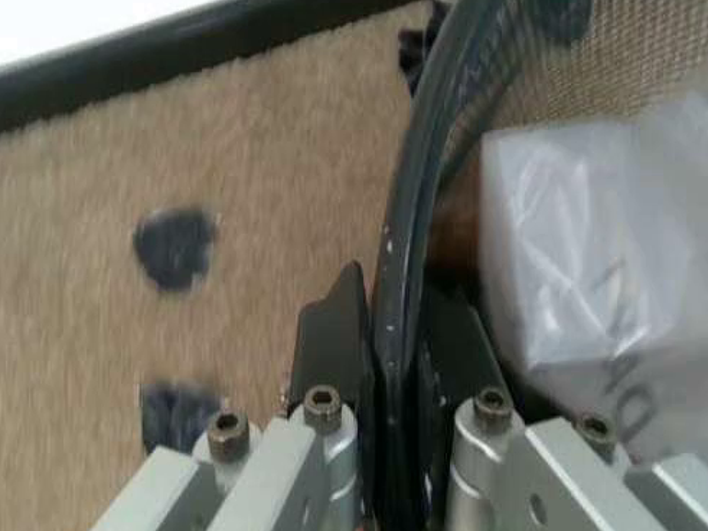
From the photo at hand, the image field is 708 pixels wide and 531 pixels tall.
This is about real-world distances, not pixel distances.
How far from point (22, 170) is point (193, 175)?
0.128m

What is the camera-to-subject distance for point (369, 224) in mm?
383

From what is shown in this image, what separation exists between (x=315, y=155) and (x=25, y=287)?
9.12 inches

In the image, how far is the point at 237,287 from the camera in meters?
0.362

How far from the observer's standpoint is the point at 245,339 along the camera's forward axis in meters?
0.357

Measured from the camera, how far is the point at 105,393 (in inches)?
13.20

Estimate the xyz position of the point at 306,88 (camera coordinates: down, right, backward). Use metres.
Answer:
(-0.107, -0.039, -0.386)

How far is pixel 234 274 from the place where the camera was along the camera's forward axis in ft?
1.191

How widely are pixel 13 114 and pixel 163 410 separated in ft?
0.643

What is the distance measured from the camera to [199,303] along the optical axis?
35.6 cm

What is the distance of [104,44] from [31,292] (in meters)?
0.148

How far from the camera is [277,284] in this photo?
36.6 cm

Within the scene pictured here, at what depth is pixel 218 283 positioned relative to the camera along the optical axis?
1.182 ft

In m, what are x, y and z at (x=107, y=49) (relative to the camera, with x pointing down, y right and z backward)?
(-0.111, -0.170, -0.321)

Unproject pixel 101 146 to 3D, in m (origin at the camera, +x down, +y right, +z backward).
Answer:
(-0.069, -0.197, -0.361)

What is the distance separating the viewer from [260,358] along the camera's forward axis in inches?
14.00

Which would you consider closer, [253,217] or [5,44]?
[5,44]

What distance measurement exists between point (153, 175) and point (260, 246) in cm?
9.3

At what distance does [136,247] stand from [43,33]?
0.121m
